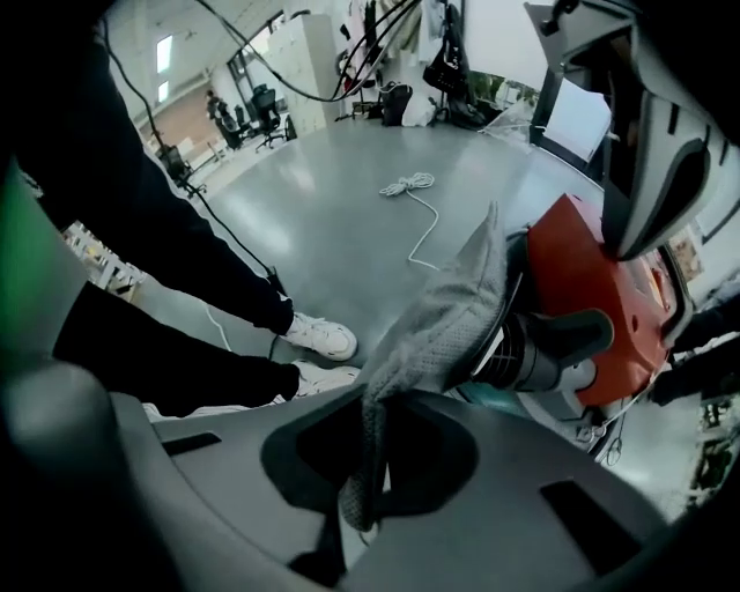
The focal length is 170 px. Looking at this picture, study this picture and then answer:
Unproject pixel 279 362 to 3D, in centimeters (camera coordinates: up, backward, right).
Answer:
(-19.4, -47.5, -28.4)

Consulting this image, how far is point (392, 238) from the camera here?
0.616m

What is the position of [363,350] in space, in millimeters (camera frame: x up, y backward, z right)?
(-145, -469, -26)

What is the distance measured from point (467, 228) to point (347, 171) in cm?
73.3

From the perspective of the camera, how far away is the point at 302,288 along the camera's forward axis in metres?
0.578

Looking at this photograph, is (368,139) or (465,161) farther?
(368,139)

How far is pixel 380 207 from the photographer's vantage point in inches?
27.37

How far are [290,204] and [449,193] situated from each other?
0.791 metres

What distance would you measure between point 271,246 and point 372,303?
0.540m

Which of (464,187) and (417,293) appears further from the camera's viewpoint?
(464,187)

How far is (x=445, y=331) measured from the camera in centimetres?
9.5

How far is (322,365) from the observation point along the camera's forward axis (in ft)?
1.510

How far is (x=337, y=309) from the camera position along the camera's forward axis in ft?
1.740

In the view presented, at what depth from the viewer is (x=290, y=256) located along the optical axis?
2.135ft

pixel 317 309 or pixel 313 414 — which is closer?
pixel 313 414

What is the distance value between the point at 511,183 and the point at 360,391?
1.237m

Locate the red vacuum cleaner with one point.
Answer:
(596, 289)

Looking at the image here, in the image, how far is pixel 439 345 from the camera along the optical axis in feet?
0.307
